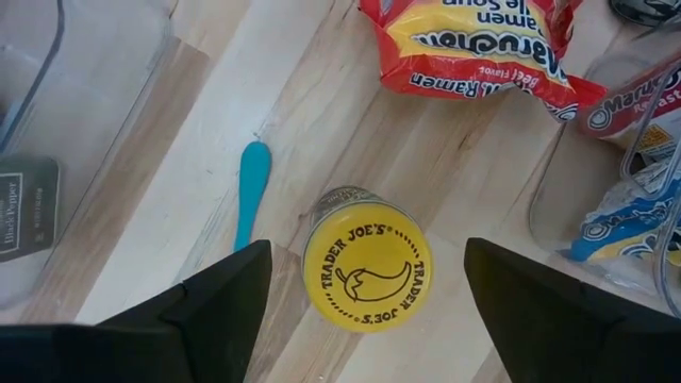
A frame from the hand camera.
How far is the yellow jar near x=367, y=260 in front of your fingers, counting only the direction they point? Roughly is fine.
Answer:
0.01 m
